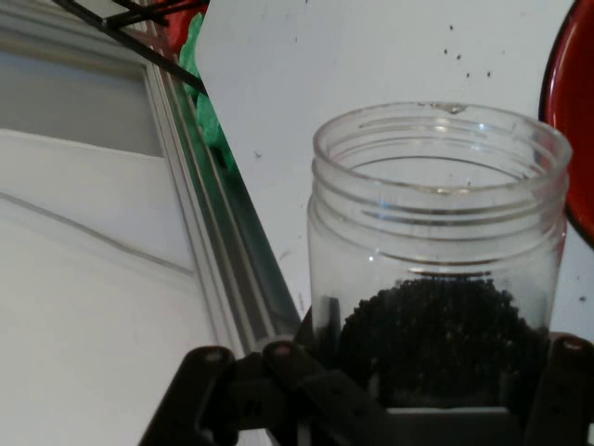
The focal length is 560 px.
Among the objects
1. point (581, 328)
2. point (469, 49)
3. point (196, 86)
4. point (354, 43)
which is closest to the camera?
point (581, 328)

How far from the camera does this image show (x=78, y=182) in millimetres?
825

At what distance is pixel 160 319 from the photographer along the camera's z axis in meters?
0.706

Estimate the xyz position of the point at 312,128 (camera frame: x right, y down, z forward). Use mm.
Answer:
(14, -87, 517)

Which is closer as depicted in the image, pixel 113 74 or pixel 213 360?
pixel 213 360

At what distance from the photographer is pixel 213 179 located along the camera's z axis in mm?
839

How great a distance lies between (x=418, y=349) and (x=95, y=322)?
1.992ft

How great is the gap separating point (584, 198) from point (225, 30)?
585 mm

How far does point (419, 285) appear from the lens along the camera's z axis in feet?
0.402

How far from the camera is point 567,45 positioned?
23.7 centimetres

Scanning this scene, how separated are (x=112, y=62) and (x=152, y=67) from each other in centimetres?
8.6

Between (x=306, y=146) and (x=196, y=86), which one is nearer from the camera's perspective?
(x=306, y=146)

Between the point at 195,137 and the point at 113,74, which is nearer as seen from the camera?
the point at 195,137

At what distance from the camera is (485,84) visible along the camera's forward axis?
0.348 metres

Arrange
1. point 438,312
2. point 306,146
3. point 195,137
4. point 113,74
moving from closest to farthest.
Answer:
point 438,312 < point 306,146 < point 195,137 < point 113,74

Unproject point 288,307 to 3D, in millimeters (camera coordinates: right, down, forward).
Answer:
(-12, 114, 763)

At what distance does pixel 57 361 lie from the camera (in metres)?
0.612

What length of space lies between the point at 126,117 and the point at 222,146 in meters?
0.235

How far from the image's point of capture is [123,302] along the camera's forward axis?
2.306 feet

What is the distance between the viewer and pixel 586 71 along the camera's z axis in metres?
0.239

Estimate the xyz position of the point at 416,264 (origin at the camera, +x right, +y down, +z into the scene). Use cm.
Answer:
(2.6, 0.9, 12.2)

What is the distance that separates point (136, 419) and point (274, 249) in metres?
0.239

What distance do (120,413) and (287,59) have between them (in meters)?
0.409
